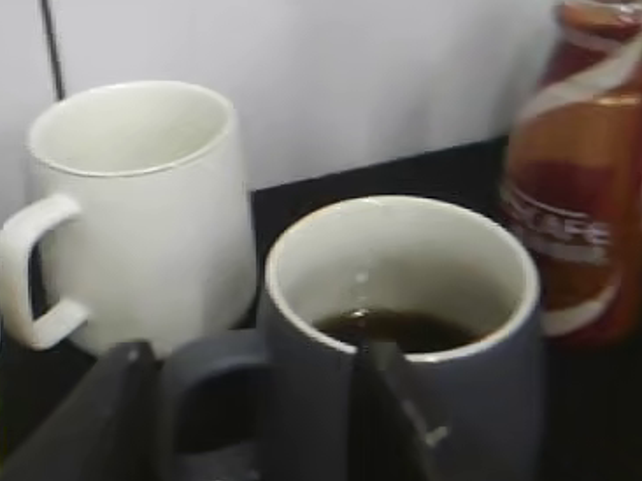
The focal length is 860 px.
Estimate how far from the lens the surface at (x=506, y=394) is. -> 24.1 centimetres
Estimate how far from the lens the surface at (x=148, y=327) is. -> 33.6 centimetres
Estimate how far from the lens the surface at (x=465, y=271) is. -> 28.5 centimetres
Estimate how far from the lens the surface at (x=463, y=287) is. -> 28.7 centimetres
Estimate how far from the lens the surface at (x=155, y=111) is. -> 36.9 centimetres
